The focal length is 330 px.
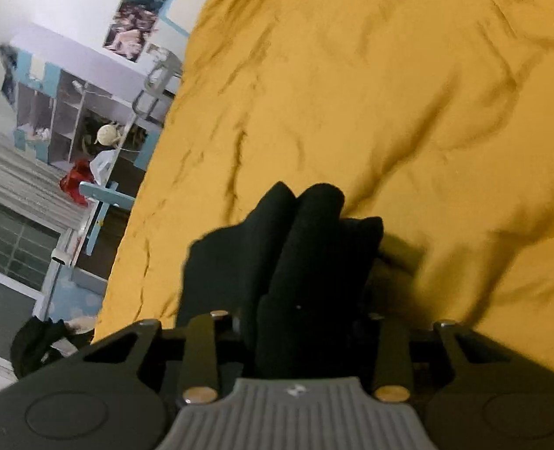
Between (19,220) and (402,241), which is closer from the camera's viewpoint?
(402,241)

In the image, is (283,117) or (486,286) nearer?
(486,286)

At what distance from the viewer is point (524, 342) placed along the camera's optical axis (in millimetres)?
88

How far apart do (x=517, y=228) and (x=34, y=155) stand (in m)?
3.457

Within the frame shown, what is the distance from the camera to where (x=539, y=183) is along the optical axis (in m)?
0.097

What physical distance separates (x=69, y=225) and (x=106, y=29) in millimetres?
1749

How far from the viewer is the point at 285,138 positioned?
1.136 feet

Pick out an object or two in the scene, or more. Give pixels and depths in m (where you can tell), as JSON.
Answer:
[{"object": "dark cloth", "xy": [39, 344], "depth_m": 1.802}, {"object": "black garment", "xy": [296, 257]}, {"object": "bedspread", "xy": [432, 103], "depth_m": 0.170}]

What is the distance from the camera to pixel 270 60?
565 mm

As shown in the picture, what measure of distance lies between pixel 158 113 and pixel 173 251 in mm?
1744

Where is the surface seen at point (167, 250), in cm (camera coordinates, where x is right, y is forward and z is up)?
(-20.2, 58.1, -4.7)

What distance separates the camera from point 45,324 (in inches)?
77.48

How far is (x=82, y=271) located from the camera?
7.148 feet

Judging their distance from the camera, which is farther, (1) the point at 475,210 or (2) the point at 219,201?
(2) the point at 219,201

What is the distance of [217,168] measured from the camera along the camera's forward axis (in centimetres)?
51.4

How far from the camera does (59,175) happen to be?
8.686ft

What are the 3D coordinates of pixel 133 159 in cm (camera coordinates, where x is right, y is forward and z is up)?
(-107.3, 225.0, 48.4)

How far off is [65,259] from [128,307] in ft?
7.375
